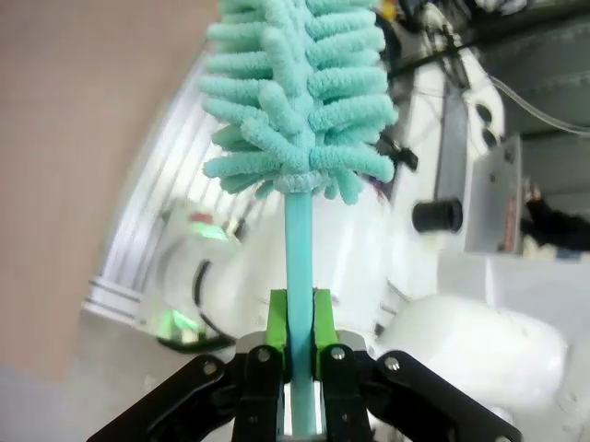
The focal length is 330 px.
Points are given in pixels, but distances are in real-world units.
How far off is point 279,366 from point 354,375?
0.024 m

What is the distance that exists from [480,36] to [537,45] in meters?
2.999

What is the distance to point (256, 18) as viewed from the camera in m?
0.101

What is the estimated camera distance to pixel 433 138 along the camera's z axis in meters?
0.825

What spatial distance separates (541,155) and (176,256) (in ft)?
8.912

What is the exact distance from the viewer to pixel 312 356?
0.399ft

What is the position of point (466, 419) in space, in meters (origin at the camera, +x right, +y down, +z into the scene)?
(0.047, 0.053, 0.073)

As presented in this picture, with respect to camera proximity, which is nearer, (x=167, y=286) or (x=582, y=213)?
(x=167, y=286)

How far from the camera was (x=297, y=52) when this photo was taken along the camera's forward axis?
96 millimetres

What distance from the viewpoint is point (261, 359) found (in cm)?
10.2

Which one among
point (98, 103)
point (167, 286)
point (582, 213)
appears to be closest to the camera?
point (98, 103)

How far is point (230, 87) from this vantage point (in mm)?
100

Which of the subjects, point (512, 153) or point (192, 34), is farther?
point (512, 153)

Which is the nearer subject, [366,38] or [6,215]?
[366,38]

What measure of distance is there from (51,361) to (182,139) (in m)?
0.424

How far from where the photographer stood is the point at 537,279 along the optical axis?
17.12 inches

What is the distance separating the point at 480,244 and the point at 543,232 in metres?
0.784

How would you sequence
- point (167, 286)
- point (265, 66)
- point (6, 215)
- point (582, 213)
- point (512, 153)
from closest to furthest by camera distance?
point (265, 66) < point (6, 215) < point (167, 286) < point (512, 153) < point (582, 213)

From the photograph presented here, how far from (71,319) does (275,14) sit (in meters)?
0.409

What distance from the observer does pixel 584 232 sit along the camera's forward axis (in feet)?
3.598

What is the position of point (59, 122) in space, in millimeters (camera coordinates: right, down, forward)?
(-295, -129, 330)

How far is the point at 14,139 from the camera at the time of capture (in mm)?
294

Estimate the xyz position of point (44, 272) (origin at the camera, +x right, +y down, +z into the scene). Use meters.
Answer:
(-0.303, 0.055, 0.321)
